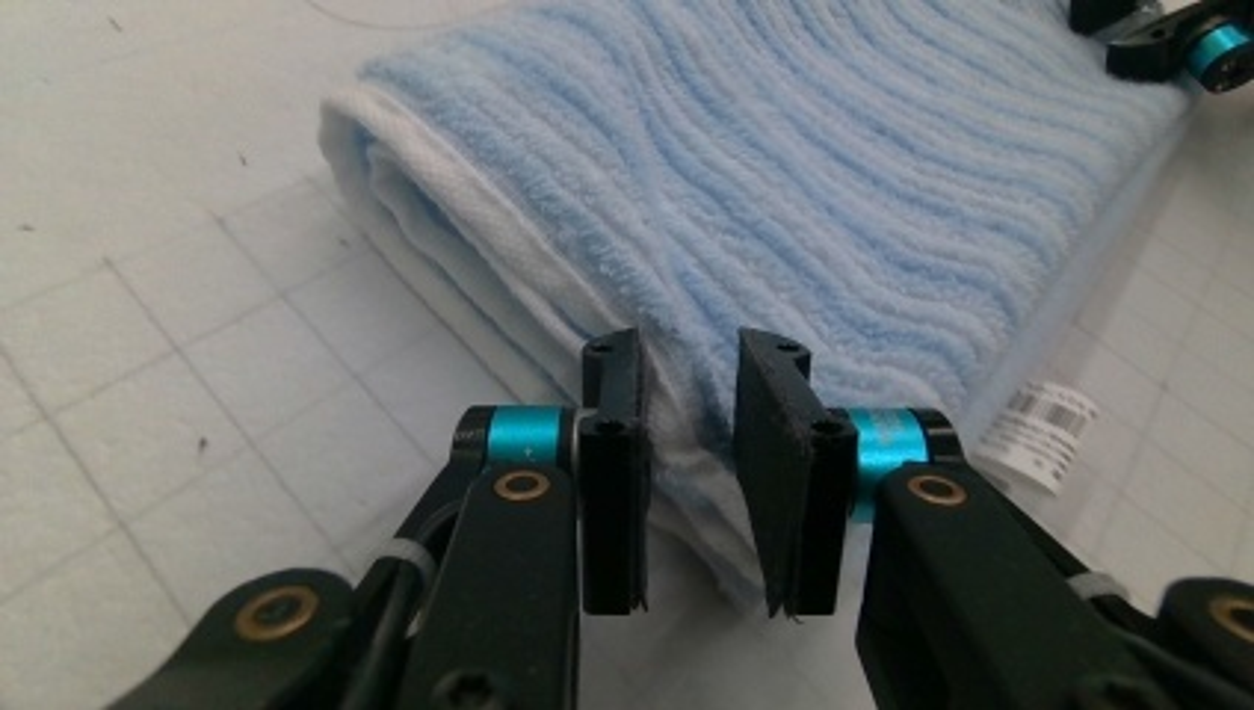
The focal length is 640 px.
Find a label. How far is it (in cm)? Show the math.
Position in the image: (1042, 433)
Edges: (997, 415), (1075, 450)
Apparent span = √((1075 − 997)² + (450 − 415)²) = 85 px
True span ≈ 1.5 cm
Distance = focal length × true span / apparent span = 640 × 1.5 / 85 = 11.3 cm
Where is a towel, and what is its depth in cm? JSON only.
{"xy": [826, 190], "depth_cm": 14.7}
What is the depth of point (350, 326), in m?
0.12
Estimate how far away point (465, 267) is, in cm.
10.6
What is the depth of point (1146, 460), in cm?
14.2
